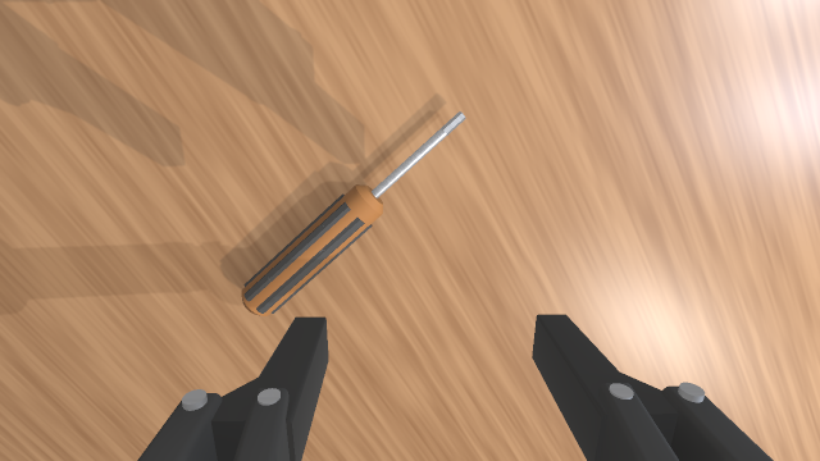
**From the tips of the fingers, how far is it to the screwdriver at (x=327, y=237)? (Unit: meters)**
0.068 m

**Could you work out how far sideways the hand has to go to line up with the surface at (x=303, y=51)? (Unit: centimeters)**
left 4.7 cm

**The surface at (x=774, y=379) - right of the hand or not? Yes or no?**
yes

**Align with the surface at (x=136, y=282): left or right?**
left

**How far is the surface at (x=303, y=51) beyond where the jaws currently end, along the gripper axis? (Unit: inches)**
2.8 in

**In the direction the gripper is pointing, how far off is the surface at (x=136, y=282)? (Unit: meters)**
0.069 m

